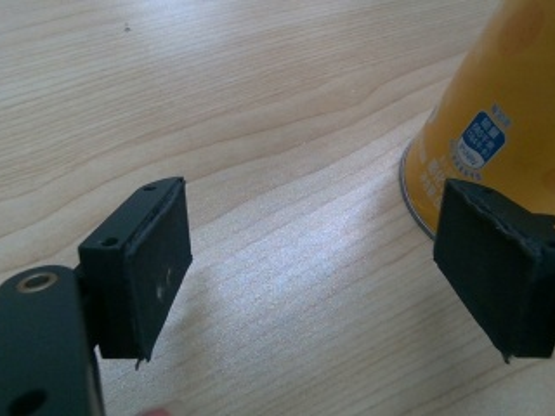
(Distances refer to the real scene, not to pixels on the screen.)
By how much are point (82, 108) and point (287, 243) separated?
0.10m

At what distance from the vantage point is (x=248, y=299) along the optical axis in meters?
0.12

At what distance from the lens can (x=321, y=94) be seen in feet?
0.55

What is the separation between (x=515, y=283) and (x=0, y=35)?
0.22m

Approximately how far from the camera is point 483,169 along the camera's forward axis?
0.317ft

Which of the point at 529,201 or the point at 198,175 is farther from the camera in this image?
the point at 198,175

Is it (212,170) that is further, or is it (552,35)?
(212,170)

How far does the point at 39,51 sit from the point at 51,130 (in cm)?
4.8

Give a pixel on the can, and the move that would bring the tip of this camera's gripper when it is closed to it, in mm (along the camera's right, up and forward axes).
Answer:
[547,104], offset (52, 19, -25)

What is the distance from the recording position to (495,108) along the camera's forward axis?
95 millimetres

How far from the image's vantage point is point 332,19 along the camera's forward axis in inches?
7.65

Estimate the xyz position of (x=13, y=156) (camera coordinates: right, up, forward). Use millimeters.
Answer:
(-100, 19, 144)

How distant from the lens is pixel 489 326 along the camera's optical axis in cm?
8.1

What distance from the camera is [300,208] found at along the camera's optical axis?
0.14 m

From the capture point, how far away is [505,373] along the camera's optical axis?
0.381 ft

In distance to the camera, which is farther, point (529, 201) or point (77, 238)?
point (77, 238)

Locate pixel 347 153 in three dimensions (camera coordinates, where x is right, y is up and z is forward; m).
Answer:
(0.029, 0.022, 0.154)

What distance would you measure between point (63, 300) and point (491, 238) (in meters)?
0.08
